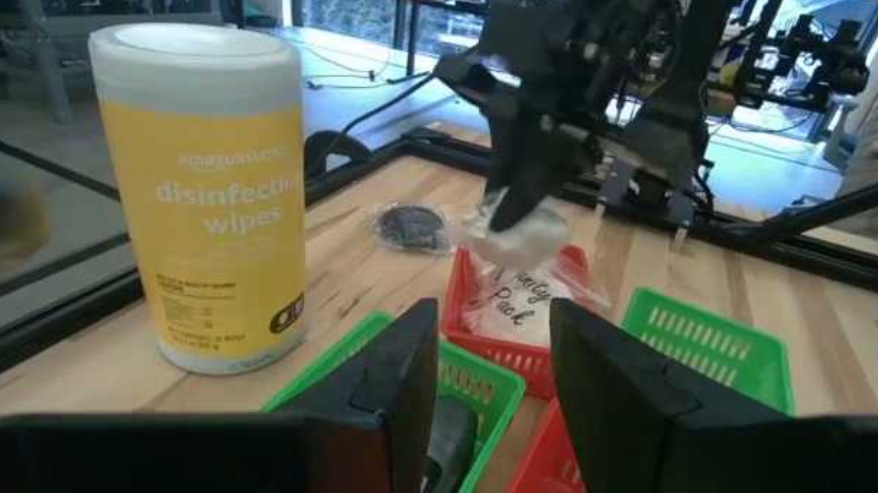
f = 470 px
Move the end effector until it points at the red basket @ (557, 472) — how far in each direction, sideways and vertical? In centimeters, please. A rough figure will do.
Right by 5 cm and down by 17 cm.
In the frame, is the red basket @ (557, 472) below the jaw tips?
Yes.
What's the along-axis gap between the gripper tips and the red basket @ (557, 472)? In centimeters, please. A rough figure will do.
12 cm.
